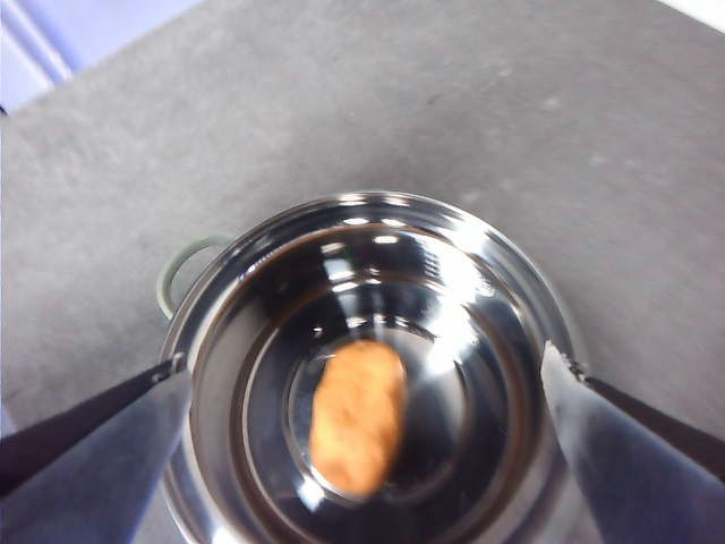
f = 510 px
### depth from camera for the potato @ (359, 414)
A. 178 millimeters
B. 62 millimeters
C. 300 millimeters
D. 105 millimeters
C

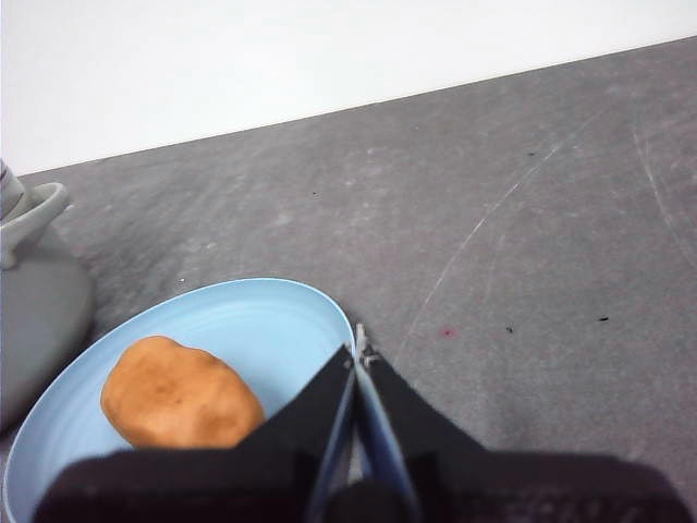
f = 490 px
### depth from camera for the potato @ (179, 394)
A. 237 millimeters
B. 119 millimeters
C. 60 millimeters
A

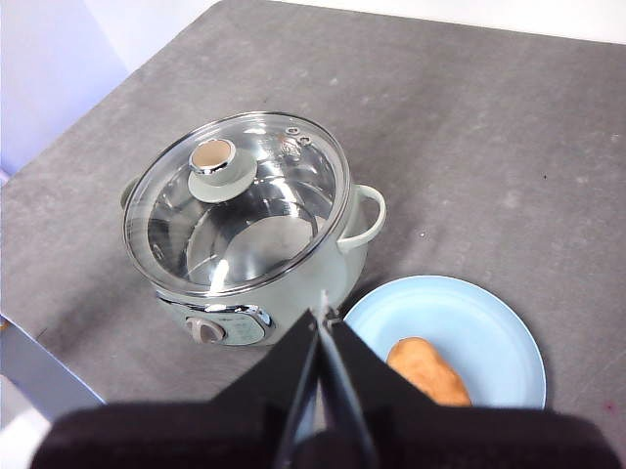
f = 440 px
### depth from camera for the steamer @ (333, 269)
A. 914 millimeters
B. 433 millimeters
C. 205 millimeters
B

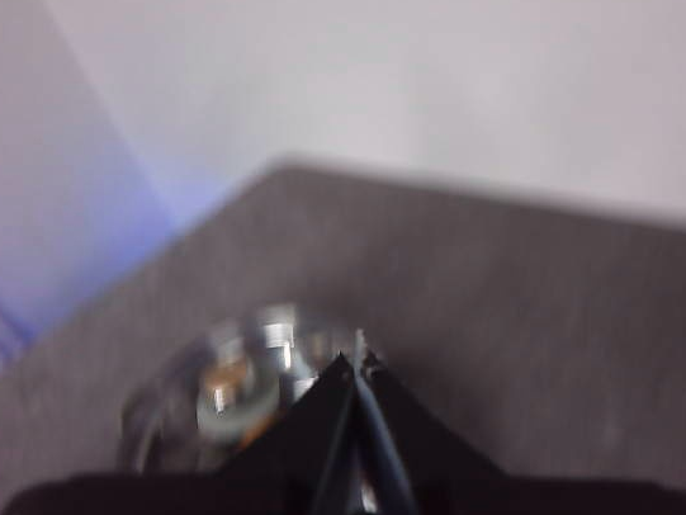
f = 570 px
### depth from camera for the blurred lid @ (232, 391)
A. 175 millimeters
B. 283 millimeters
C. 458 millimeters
C

